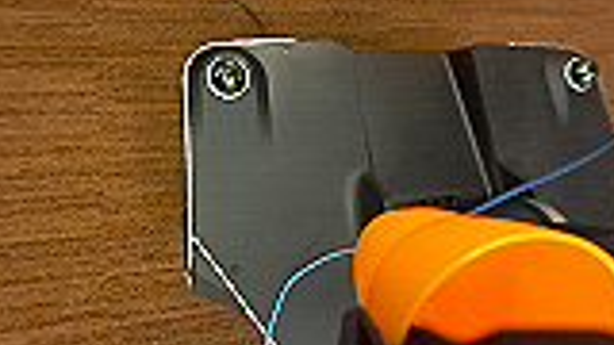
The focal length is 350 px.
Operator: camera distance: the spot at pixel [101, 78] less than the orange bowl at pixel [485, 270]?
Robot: Nope
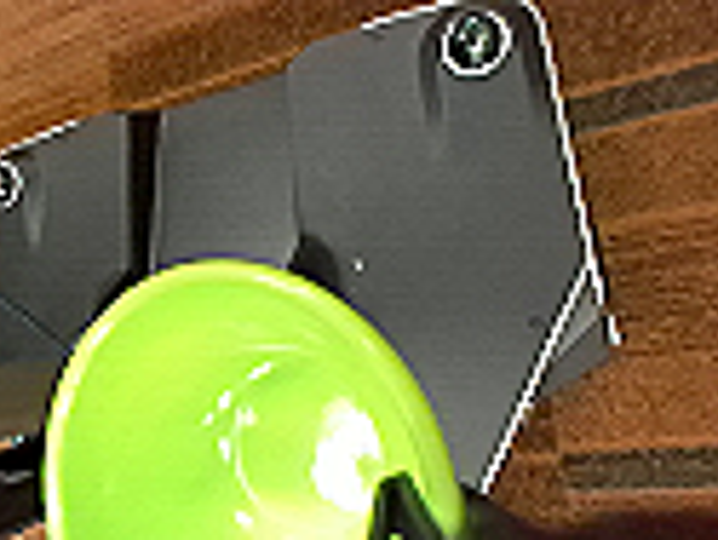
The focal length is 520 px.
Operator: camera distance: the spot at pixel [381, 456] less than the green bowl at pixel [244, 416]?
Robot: Yep
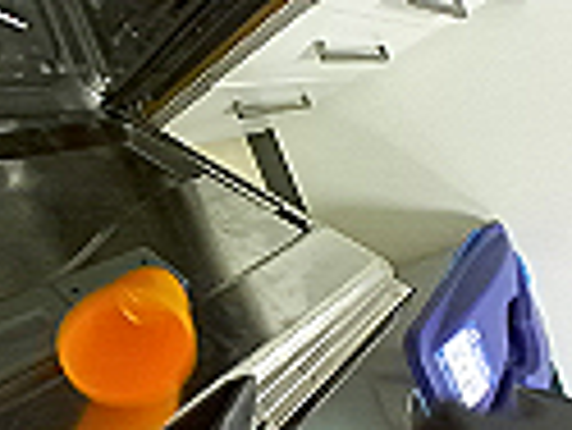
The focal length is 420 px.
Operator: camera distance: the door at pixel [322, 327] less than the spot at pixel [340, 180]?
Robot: Yep
